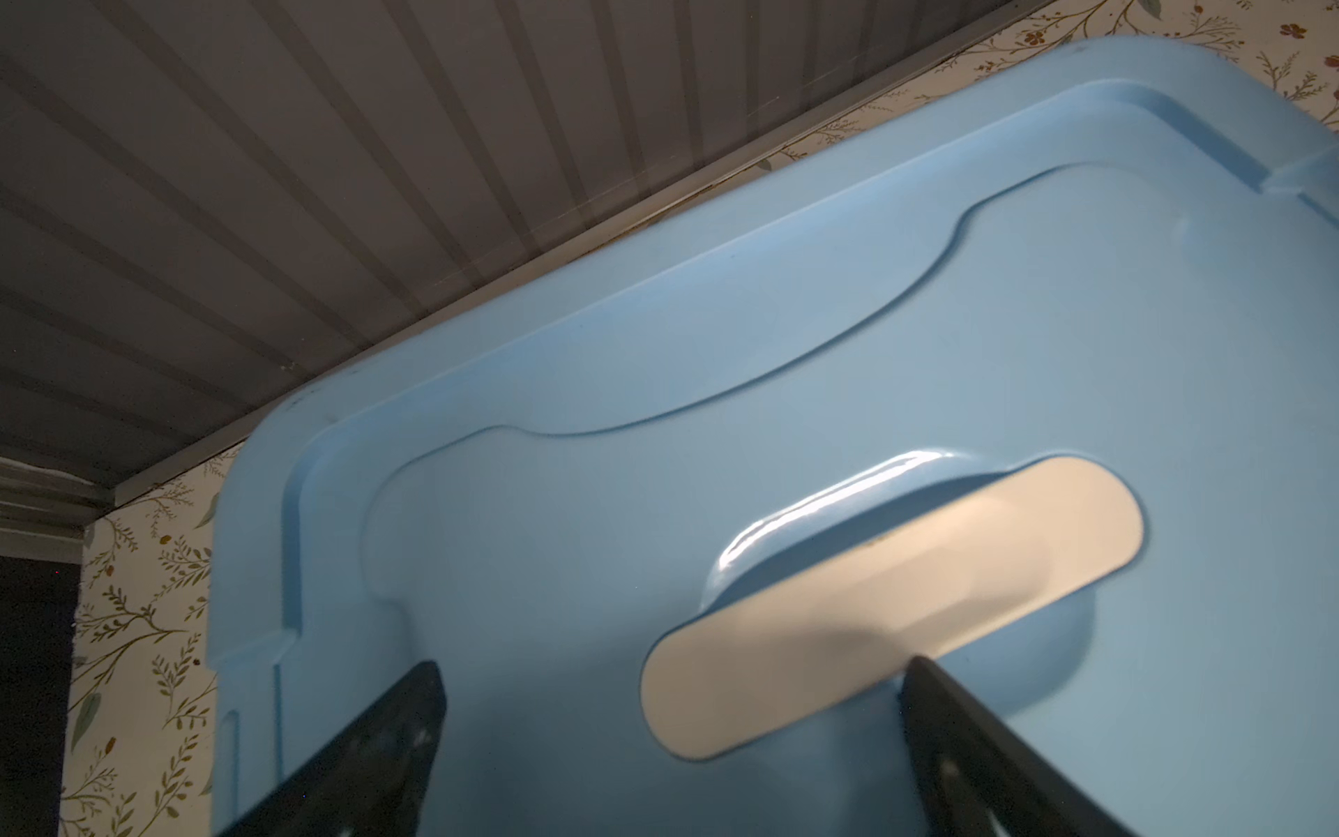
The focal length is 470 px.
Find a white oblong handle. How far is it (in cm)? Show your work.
Pixel: (1034, 536)
Endpoints: (646, 717), (1130, 493)
Size in the image = √((1130 - 646)² + (717 - 493)²) = 533 px
Actual size ≈ 11.6 cm
Distance = focal length × actual size / size in the image = 470 × 11.6 / 533 = 10.2 cm
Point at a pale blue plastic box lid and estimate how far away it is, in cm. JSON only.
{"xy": [1043, 271], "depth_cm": 12.7}
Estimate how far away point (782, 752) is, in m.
0.097
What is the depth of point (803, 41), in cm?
38.9
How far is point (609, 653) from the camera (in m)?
0.109
